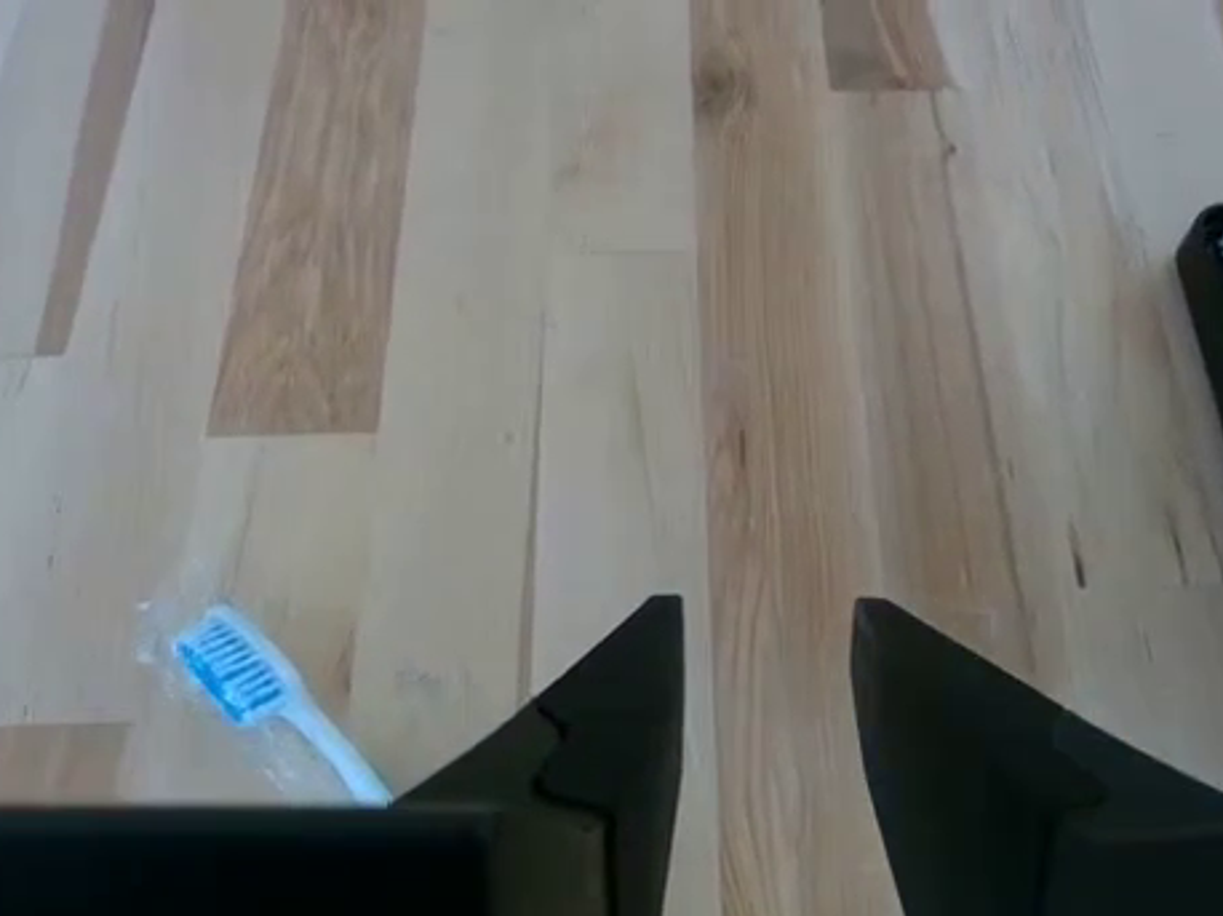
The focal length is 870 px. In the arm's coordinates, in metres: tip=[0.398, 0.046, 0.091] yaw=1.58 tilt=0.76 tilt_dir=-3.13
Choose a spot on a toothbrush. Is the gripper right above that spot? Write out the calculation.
Toothbrush: at (233, 658)
Going straight down, the gripper lands at: (732, 732)
Offset right in the picture: about -0.113 m
Offset up in the picture: about 0.014 m
Picture right, in the arm's axes = (cos(yaw), sin(yaw)) = (cos(1.58), sin(1.58)) = (-0.009, 1.000)
Picture up, in the arm's axes = (-sin(yaw), cos(yaw)) = (-1.000, -0.009)
Move = offset right * picture right + offset up * picture up = -0.113 * (-0.009, 1.000) + 0.014 * (-1.000, -0.009) = (-0.013, -0.113) m
Goal = tip + move = (0.398, 0.046) + (-0.013, -0.113) = (0.385, -0.067) m
Distance to move = sqrt((-0.013)^2 + (-0.113)^2) = 0.114 m
Lined up (within 0.02 m)? 0.114 >= 0.02, so no
